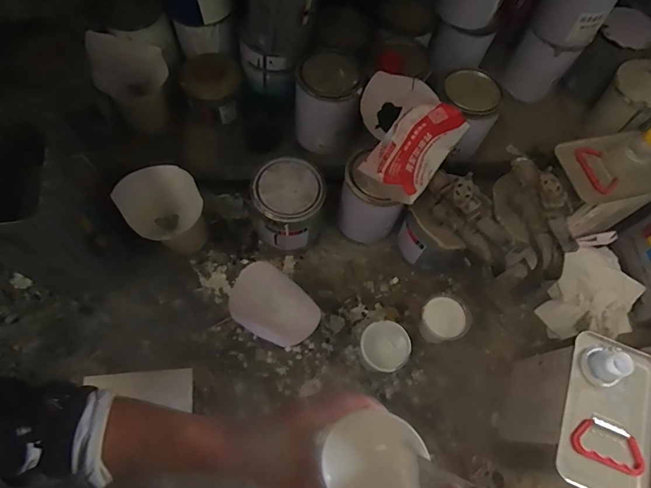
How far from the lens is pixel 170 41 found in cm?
65.8

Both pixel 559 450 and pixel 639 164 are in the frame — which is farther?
pixel 639 164

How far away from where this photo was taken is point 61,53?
585mm

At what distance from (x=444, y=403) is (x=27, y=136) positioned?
0.682 metres

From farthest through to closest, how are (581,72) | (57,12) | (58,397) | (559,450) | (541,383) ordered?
(581,72) > (57,12) > (541,383) > (559,450) > (58,397)

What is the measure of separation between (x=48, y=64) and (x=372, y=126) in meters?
0.488

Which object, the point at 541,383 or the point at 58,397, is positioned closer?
the point at 58,397

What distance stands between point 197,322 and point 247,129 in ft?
1.098

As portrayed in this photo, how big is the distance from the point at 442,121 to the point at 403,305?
0.293m

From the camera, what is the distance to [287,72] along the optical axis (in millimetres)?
664

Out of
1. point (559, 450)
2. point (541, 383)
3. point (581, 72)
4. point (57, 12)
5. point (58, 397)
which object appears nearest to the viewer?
point (58, 397)

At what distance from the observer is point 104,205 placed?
55.4 centimetres

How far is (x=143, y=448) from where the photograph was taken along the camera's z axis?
379 mm

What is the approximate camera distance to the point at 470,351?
65.9 cm

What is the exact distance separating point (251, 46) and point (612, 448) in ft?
2.310

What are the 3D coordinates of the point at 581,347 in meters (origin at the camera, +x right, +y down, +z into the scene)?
(0.319, 0.128, 0.517)

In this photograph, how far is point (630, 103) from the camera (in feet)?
2.189

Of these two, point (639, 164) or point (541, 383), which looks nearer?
point (541, 383)

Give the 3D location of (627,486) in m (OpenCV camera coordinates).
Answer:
(0.335, 0.269, 0.460)

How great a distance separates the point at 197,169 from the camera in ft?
2.316

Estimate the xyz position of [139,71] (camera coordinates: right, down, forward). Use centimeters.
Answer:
(-31.6, -29.3, 70.6)

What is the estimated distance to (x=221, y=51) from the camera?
2.333ft

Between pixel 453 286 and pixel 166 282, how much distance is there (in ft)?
1.535
